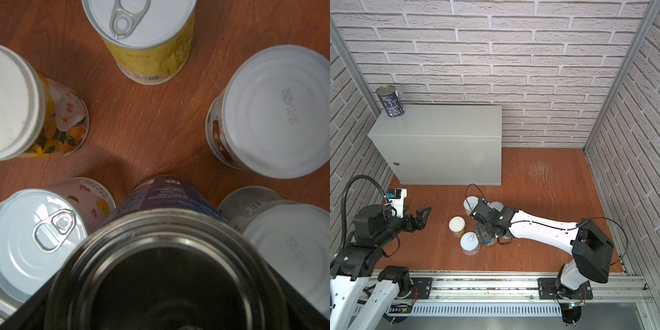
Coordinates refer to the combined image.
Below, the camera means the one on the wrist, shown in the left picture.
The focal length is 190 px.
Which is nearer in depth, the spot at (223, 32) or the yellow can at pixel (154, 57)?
the yellow can at pixel (154, 57)
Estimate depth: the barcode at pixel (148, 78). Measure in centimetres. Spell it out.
sixteen centimetres
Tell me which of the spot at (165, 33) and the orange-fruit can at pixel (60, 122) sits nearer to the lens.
the spot at (165, 33)
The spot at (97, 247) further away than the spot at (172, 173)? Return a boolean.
false
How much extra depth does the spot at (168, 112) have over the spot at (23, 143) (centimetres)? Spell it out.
six centimetres
